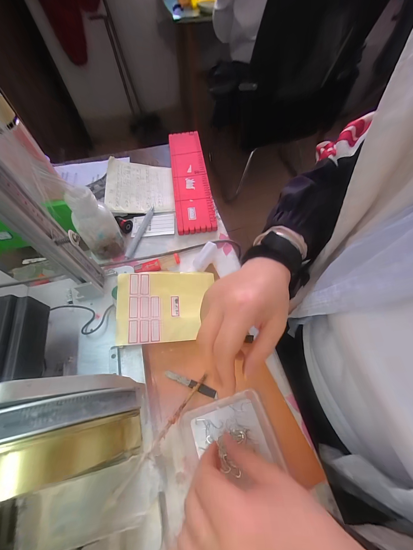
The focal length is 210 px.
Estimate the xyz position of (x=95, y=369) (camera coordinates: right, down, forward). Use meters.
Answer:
(-0.153, 0.130, 0.293)

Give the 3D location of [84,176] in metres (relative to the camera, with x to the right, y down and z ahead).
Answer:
(-0.301, -0.244, 0.528)

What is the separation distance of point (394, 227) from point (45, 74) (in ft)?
6.003

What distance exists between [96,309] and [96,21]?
90.29 inches

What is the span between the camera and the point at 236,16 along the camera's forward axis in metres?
0.609

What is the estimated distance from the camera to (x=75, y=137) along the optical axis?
5.029 ft

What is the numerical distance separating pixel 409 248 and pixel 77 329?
0.402 m

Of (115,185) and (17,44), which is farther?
(17,44)

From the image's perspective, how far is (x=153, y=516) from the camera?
0.227 meters

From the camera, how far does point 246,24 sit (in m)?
0.668

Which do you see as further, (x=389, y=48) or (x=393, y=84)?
(x=389, y=48)

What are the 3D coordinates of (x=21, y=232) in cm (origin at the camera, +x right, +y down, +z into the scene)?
(-18.7, -4.3, 21.7)

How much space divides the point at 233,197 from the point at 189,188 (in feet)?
3.728

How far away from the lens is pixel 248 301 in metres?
0.192

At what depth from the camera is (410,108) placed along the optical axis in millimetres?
161

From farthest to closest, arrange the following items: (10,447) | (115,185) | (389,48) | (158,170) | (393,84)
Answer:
(389,48)
(158,170)
(115,185)
(393,84)
(10,447)

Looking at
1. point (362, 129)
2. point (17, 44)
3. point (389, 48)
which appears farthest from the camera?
point (389, 48)

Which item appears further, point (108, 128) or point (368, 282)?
point (108, 128)

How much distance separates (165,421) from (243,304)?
199mm

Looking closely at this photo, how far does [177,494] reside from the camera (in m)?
0.248

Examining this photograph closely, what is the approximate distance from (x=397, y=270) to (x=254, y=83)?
1.001 meters

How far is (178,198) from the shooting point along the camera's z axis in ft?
1.518

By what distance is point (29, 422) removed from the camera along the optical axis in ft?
0.375
